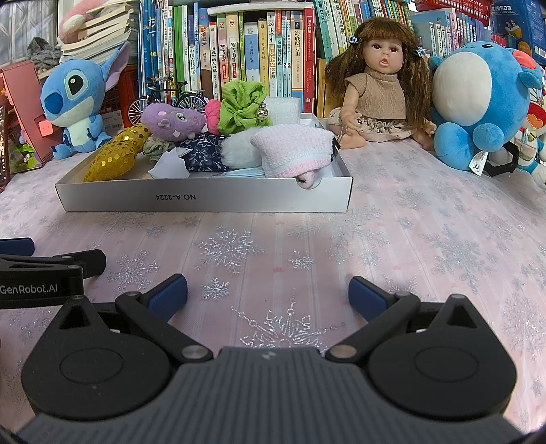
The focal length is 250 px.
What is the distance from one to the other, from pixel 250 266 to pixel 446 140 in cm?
34.4

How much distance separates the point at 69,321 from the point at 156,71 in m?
0.50

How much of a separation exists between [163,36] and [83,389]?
544 mm

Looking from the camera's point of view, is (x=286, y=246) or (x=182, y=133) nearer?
(x=286, y=246)

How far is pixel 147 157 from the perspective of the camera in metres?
0.31

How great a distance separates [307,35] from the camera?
0.38m

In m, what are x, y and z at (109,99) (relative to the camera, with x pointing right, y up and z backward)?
(-0.340, 0.251, -0.416)

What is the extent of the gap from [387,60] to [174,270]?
396mm

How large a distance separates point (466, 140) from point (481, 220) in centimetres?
15.8

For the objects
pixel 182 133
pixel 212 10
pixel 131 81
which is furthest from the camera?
pixel 131 81

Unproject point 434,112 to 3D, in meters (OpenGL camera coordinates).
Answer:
(0.283, 0.181, -0.344)

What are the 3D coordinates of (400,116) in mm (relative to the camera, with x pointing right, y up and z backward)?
(222, 172, -370)

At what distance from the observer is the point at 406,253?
175 mm

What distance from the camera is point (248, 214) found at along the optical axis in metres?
0.21

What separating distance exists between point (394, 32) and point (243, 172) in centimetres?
32.8

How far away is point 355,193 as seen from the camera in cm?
24.4

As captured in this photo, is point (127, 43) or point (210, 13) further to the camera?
point (210, 13)

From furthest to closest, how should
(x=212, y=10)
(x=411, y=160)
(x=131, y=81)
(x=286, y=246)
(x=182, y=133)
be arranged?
(x=131, y=81) → (x=212, y=10) → (x=411, y=160) → (x=182, y=133) → (x=286, y=246)

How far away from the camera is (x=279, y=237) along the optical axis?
19.2 cm

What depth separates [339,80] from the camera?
1.218 feet

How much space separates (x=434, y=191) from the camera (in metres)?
0.25

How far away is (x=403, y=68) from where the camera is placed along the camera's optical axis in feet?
1.06

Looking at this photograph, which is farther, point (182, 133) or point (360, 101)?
point (360, 101)
